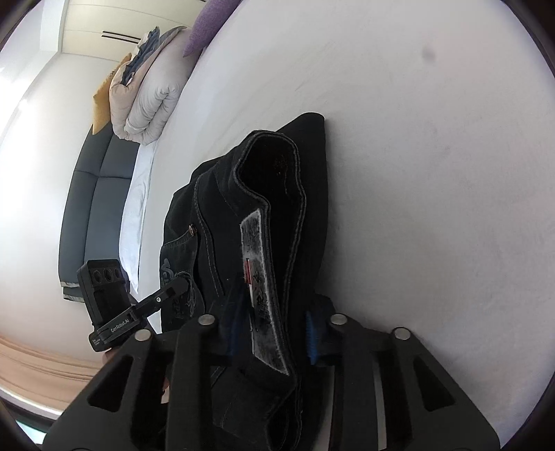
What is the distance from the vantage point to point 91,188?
1178mm

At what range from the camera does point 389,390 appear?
0.05m

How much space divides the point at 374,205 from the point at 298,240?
0.04 metres

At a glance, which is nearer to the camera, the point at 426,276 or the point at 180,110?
the point at 426,276

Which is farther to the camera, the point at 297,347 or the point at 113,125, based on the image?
the point at 113,125

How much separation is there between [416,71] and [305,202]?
109 millimetres

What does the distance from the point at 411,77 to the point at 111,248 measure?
1.72m

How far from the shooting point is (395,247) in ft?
0.29

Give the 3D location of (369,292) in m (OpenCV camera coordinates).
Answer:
(0.048, 0.034, 0.096)

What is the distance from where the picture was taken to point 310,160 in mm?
120

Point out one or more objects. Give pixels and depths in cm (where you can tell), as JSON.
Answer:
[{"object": "rolled duvet", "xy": [149, 93], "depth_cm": 73.6}, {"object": "purple cushion", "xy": [211, 24]}]

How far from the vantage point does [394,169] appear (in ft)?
0.31

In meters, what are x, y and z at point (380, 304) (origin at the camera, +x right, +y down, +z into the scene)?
(0.052, 0.039, 0.090)

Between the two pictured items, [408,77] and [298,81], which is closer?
[408,77]

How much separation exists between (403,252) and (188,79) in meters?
1.08

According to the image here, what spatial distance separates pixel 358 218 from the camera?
0.11 m

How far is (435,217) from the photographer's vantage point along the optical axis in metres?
0.08

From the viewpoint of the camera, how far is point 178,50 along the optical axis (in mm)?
732
